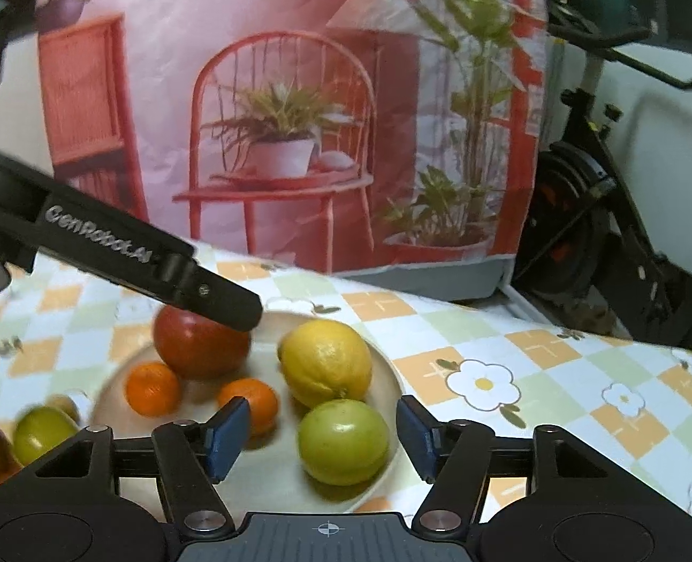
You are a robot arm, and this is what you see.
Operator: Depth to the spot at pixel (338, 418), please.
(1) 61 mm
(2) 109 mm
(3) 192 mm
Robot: (3) 192 mm
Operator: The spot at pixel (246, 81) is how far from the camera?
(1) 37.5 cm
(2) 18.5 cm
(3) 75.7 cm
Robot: (3) 75.7 cm
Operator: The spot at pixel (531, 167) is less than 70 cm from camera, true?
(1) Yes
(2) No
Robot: (2) No
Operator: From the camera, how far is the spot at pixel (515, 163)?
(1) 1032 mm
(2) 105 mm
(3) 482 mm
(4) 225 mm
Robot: (1) 1032 mm
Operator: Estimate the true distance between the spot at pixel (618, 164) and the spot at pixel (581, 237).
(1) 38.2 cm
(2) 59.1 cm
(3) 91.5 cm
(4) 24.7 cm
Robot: (1) 38.2 cm
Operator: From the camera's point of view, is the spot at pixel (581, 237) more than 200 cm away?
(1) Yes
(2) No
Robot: (2) No
